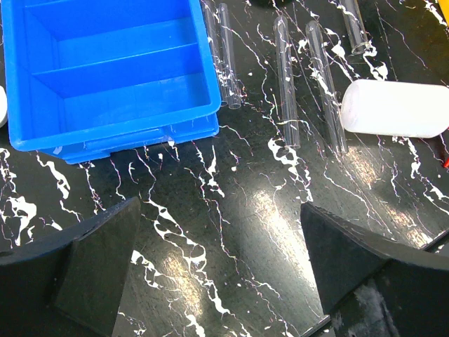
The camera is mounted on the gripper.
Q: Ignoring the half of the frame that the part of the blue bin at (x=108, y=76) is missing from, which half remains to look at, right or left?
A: left
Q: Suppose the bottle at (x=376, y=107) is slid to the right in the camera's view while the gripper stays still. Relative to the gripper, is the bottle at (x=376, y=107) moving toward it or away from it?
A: away from it
